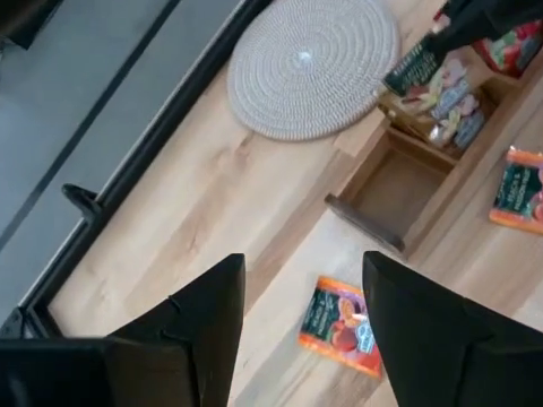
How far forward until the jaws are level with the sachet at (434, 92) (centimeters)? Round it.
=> 20
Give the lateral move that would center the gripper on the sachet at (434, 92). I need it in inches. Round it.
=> 5 right
